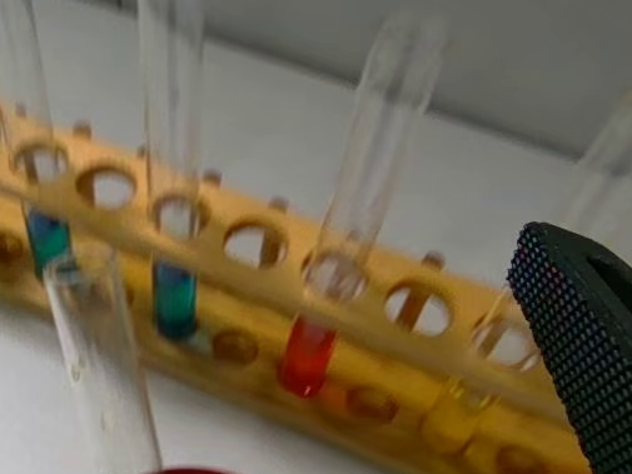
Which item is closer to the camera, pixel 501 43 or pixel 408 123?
pixel 408 123

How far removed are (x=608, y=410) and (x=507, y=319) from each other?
0.176m

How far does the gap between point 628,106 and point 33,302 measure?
0.241 metres

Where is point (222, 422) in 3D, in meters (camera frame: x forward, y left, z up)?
(0.333, 0.039, -0.077)

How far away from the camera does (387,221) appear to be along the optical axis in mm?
420

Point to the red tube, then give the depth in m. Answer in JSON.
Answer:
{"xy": [309, 357], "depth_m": 0.315}

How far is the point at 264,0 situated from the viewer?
1.546 ft

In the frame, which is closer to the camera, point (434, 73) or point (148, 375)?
point (434, 73)

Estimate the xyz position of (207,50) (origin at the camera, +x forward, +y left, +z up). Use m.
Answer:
(0.488, 0.066, 0.110)

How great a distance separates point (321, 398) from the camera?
33.3 centimetres

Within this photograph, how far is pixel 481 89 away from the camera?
46.6 cm

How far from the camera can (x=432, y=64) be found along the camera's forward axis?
0.208 m

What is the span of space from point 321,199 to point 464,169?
0.266ft

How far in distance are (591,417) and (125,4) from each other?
0.458 meters

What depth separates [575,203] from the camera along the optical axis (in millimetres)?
218

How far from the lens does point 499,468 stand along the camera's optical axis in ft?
1.081

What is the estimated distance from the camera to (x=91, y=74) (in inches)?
18.16
